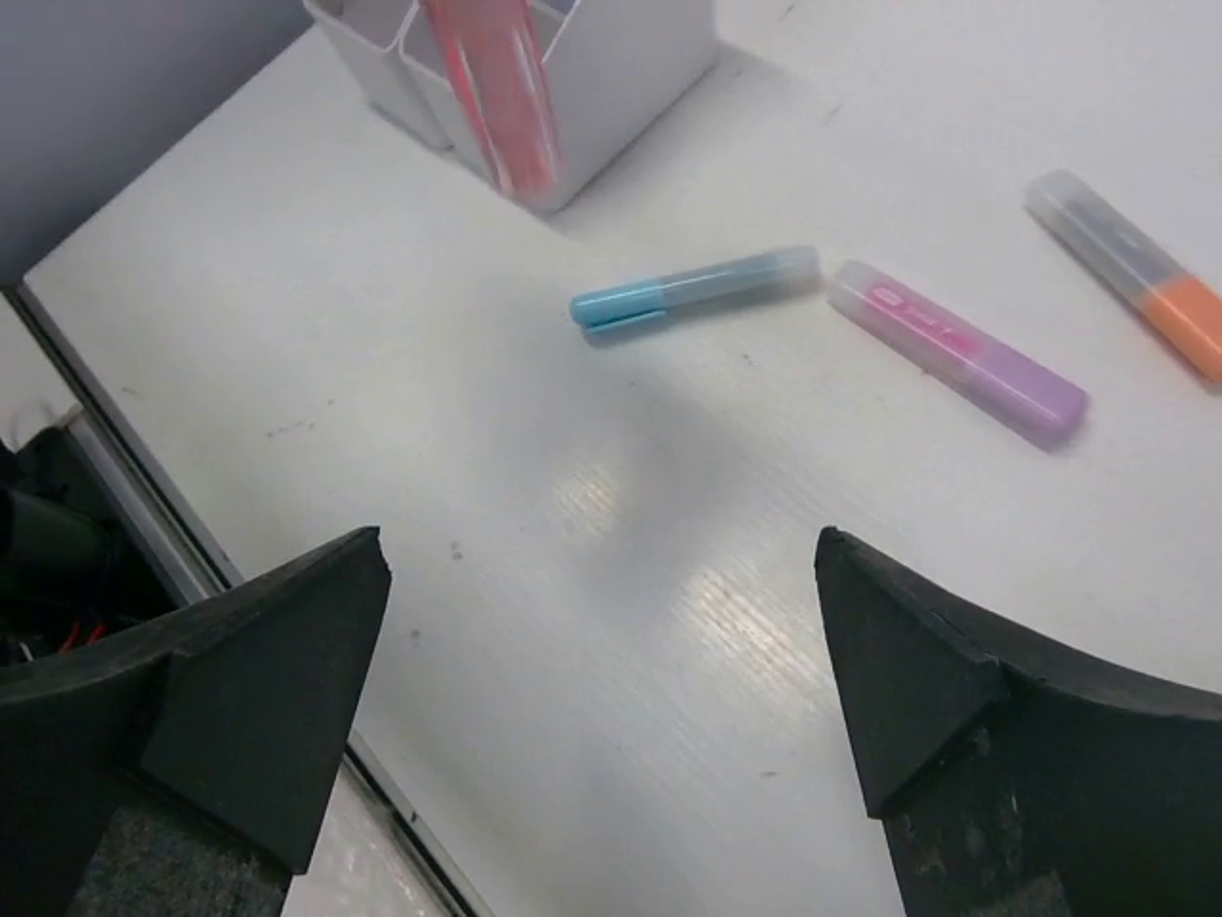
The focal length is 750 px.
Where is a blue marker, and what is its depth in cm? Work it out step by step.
Position in the image: (791, 268)
Edge pixels: (574, 317), (818, 263)
Size in the image = sqrt((818 - 574)**2 + (317 - 263)**2) = 250 px
Actual size ~ 11.6 cm
Depth = focal length * actual size / size in the image = 750 * 11.6 / 250 = 34.8 cm
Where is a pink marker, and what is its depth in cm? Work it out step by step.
Position in the image: (1037, 402)
Edge pixels: (832, 279), (1078, 427)
Size in the image = sqrt((1078 - 832)**2 + (427 - 279)**2) = 287 px
Actual size ~ 11.9 cm
Depth = focal length * actual size / size in the image = 750 * 11.9 / 287 = 31.1 cm
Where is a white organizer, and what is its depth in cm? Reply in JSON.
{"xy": [621, 58], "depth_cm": 37.0}
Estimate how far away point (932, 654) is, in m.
0.09
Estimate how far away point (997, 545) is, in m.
0.29
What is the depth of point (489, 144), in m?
0.19
